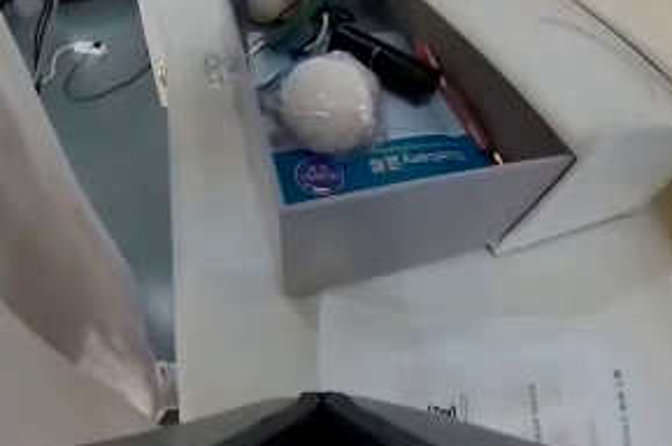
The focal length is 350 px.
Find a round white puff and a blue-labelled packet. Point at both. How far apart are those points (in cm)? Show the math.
Round white puff: pixel (329, 98), depth ≈ 13.7 cm
Blue-labelled packet: pixel (373, 168), depth ≈ 16.9 cm
Difference across the image ≈ 3.2 cm
Depth difference = 16.9 - 13.7 = 3.2 cm
Straight-line distance = √(difference across the image² + depth difference²) = √(3.2² + 3.2²) = 4.5 cm
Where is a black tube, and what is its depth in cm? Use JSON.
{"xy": [382, 54], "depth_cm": 19.5}
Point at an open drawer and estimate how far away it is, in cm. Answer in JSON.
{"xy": [408, 228], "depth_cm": 11.6}
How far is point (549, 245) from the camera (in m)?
0.166
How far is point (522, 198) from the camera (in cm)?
12.5
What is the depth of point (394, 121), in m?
0.186
